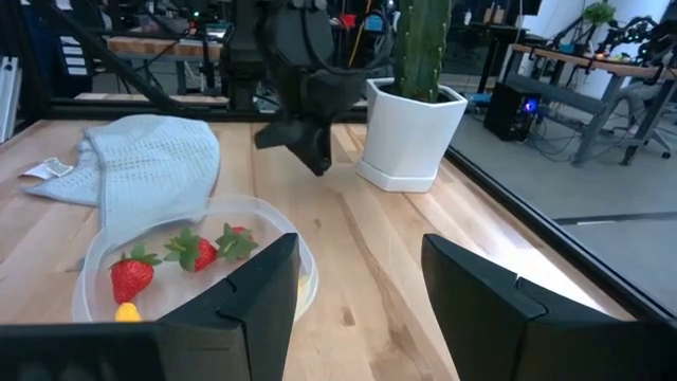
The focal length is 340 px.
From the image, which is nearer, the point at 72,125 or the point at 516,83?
the point at 72,125

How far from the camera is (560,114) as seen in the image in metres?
3.19

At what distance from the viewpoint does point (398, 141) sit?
17.65 inches

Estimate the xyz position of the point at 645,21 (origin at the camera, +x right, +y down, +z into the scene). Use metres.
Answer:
(2.447, -1.314, 2.696)

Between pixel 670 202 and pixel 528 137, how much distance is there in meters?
1.15

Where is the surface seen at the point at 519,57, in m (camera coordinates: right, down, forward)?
(1.865, -1.325, 3.468)

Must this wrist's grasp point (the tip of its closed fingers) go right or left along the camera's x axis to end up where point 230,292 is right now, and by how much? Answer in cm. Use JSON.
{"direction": "left", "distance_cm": 3.1}

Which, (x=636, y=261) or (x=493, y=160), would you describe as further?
(x=493, y=160)

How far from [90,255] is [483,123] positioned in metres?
3.67

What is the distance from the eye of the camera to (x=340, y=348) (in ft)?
0.88

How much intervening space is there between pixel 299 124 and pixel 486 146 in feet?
9.50

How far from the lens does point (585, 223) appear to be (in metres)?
2.05

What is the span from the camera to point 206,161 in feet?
1.60

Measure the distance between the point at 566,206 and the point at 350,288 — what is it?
2381 millimetres

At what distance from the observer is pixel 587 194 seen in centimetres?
236.9

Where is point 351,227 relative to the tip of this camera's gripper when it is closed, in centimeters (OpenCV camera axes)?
(0.7, 2.7, 29.6)

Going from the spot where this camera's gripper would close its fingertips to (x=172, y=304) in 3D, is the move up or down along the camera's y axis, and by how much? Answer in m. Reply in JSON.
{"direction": "down", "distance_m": 0.077}

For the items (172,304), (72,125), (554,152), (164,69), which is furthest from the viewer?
(554,152)

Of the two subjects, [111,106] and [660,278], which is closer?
[111,106]

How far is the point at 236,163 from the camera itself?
517 millimetres

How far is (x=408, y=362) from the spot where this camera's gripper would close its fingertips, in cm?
19.8

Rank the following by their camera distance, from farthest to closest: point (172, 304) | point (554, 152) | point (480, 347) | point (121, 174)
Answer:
point (554, 152) → point (121, 174) → point (172, 304) → point (480, 347)

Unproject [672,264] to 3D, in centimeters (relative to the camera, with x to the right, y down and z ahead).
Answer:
(177.6, 40.2, 180.2)

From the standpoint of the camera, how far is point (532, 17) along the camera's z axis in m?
3.44

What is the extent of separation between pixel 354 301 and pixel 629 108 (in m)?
3.77

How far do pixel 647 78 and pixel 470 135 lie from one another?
1311 millimetres

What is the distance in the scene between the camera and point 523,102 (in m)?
2.99
